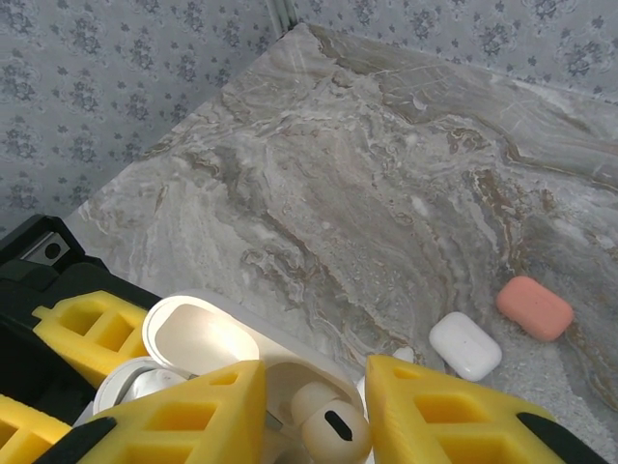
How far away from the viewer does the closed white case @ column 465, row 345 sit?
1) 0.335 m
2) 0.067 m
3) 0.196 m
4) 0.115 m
1
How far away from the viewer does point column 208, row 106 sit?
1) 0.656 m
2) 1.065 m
1
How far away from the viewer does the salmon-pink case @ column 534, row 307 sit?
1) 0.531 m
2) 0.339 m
2
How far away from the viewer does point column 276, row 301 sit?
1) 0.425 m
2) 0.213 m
1
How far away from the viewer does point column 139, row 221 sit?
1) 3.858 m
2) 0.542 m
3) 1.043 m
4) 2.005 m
2
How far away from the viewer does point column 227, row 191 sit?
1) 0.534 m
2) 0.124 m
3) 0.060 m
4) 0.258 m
1
